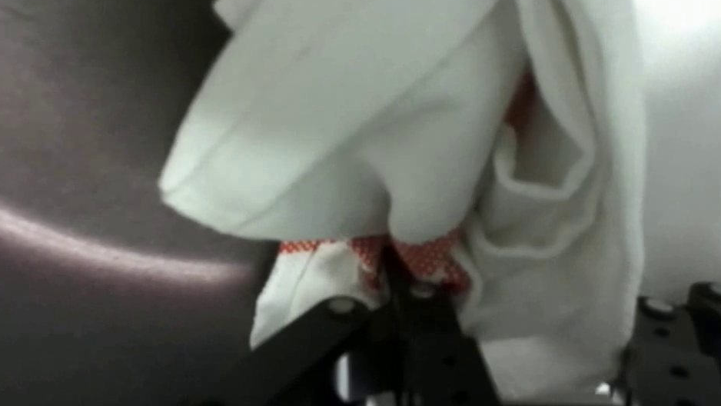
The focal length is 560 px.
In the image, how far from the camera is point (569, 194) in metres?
0.122

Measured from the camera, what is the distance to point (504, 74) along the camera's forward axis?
119mm

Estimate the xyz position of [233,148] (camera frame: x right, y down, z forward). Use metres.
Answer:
(-0.030, -0.013, 0.131)

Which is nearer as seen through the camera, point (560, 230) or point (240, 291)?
point (560, 230)

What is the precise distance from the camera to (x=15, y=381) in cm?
18.5

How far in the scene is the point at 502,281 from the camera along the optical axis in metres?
0.131

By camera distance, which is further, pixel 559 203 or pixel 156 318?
pixel 156 318

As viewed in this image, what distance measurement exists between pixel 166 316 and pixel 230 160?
0.260 ft

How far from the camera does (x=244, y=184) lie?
13.2 centimetres

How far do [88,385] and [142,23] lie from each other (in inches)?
5.30

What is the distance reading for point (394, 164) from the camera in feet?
0.421

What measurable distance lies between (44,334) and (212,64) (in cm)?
10.7

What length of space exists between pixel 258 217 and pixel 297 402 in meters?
0.048

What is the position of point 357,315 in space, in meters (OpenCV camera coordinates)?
(-0.001, 0.024, 0.119)

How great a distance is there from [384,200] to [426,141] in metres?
0.018

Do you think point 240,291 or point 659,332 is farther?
point 240,291

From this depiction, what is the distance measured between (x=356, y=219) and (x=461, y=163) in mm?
29

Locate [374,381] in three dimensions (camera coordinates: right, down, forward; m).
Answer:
(0.003, 0.039, 0.122)

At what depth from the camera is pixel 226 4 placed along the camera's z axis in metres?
0.126

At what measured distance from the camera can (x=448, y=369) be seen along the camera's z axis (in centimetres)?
9.3

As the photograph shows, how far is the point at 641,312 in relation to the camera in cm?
12.1
